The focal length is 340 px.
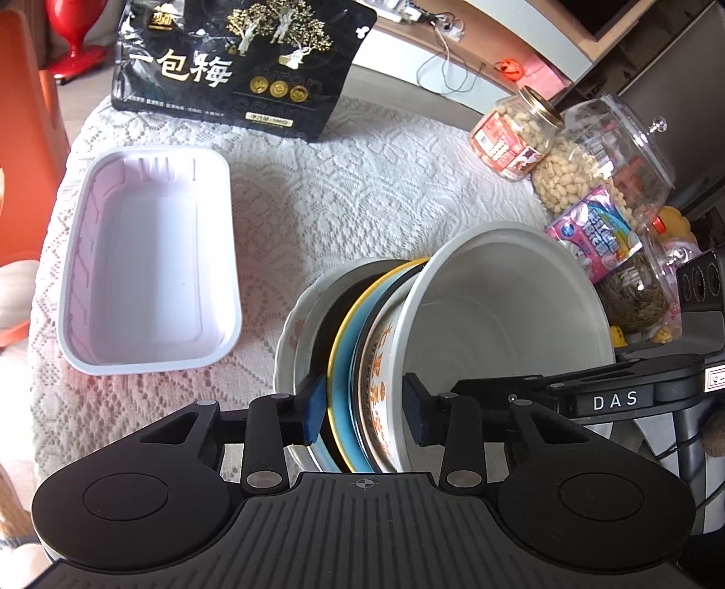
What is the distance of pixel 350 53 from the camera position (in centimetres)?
26.1

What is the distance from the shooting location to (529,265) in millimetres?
154

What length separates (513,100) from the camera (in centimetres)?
43.3

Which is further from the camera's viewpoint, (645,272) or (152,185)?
(645,272)

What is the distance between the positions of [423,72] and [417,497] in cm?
183.7

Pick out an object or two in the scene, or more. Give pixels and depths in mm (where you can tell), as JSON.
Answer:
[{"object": "pale rectangular tray", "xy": [145, 263], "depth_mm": 208}, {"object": "crinkled black snack bag", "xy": [240, 68], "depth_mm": 243}, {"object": "lace tablecloth", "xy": [385, 181]}, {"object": "wide white flowered dish", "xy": [290, 326]}, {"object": "blue plate", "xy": [347, 358]}, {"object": "white bowl", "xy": [508, 317], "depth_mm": 174}]

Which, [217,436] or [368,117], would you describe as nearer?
[217,436]

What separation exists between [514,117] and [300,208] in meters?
0.38

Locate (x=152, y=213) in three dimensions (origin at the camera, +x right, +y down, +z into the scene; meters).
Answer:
(-0.168, -0.068, 0.224)

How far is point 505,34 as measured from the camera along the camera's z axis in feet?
4.74

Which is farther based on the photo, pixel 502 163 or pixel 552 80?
pixel 552 80

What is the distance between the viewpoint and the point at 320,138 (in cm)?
34.8

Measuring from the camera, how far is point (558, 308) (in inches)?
6.21

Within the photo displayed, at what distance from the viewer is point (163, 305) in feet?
0.67

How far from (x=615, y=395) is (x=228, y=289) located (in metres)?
0.22

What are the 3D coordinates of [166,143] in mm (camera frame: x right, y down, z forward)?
(-187, -147, 257)

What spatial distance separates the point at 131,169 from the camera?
0.21 meters

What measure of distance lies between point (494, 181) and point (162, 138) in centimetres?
46.4
